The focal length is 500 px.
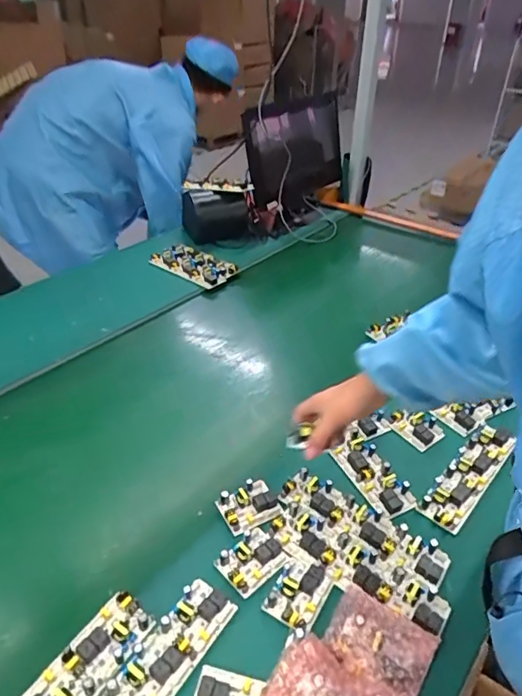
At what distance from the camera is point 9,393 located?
93.6 centimetres

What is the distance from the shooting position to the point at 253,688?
1.781 feet

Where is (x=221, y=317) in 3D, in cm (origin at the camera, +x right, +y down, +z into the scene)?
(-10.0, -7.7, 125.5)

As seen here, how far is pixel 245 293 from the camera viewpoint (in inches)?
52.93

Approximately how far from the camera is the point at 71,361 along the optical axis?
3.423 ft

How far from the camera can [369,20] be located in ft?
4.63

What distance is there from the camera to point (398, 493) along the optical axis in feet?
2.45

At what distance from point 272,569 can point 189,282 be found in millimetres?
846

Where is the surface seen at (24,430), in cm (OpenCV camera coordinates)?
(-42.2, 14.7, 89.6)

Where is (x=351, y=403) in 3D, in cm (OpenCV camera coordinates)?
(11.3, 7.0, 63.1)

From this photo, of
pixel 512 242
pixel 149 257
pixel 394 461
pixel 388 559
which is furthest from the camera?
pixel 149 257

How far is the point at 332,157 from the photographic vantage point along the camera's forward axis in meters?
1.78

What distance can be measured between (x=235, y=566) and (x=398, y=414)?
39.6cm

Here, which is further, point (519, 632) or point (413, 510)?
point (413, 510)

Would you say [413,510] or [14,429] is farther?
[14,429]

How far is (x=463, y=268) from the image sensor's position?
41.5 centimetres

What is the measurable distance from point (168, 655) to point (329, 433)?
30.7 centimetres

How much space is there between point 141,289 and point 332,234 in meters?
0.67

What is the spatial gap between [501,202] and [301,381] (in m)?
1.10

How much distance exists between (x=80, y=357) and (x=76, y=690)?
64.5 centimetres

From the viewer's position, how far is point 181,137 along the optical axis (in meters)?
2.09

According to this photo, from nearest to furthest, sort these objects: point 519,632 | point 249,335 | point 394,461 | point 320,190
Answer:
point 519,632 → point 394,461 → point 249,335 → point 320,190

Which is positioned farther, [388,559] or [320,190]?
[320,190]
